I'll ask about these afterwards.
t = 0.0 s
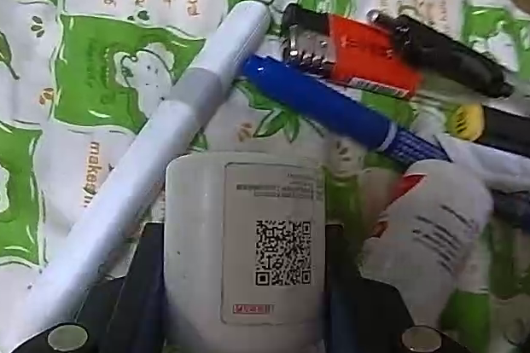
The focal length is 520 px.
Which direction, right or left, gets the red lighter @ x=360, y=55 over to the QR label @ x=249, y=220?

left

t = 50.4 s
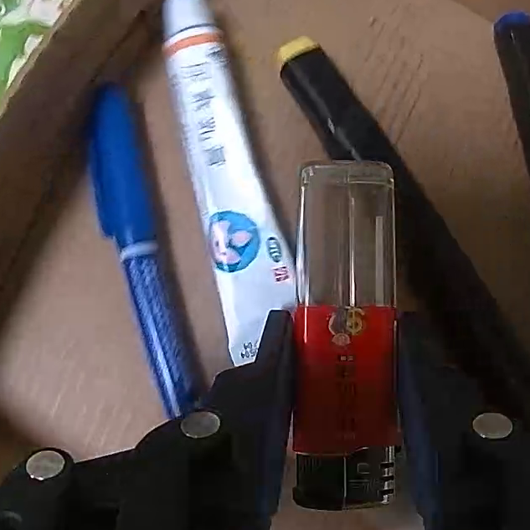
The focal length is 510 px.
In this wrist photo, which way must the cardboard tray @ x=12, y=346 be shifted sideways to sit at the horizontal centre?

right

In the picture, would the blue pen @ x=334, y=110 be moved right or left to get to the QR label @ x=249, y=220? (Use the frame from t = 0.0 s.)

left

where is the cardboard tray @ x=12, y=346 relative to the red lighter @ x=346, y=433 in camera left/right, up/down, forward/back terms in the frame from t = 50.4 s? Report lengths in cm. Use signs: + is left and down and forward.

+9.2, -1.1, +1.1

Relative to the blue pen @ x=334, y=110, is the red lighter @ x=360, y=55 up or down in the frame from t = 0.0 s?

up

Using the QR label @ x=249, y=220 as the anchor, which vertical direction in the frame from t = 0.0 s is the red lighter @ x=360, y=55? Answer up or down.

up

